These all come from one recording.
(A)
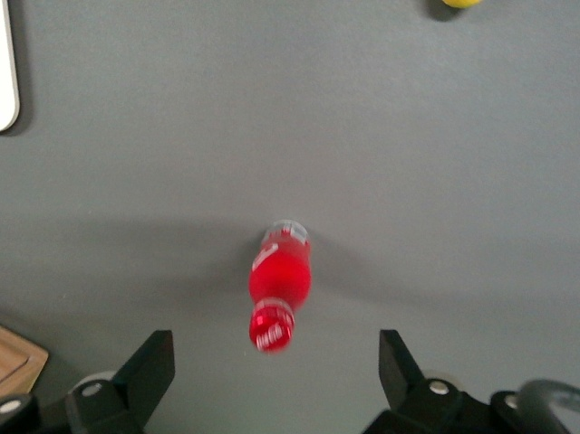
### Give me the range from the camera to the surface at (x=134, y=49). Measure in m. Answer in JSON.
{"estimate_m": 0.347}

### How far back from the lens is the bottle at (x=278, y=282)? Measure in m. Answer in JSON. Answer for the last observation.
{"estimate_m": 0.242}

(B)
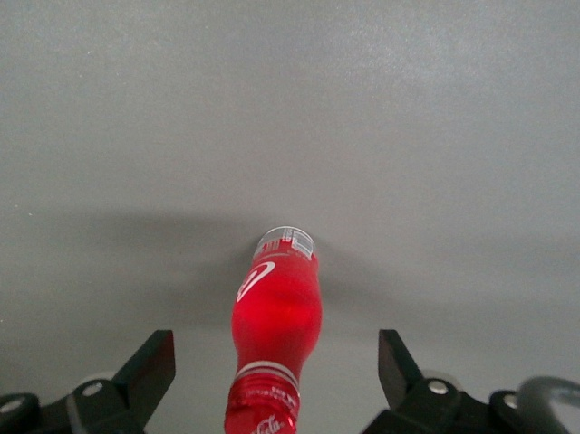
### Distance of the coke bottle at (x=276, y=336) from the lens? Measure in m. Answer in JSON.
{"estimate_m": 0.144}

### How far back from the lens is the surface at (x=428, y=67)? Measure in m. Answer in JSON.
{"estimate_m": 0.268}

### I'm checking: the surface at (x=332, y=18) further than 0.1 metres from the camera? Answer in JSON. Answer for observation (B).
{"estimate": true}

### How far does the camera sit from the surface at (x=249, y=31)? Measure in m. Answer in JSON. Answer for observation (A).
{"estimate_m": 0.343}

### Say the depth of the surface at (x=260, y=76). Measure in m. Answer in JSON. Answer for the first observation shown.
{"estimate_m": 0.352}

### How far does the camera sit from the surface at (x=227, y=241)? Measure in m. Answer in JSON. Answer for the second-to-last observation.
{"estimate_m": 0.391}

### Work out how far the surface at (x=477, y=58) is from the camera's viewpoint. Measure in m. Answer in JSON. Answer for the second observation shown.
{"estimate_m": 0.266}

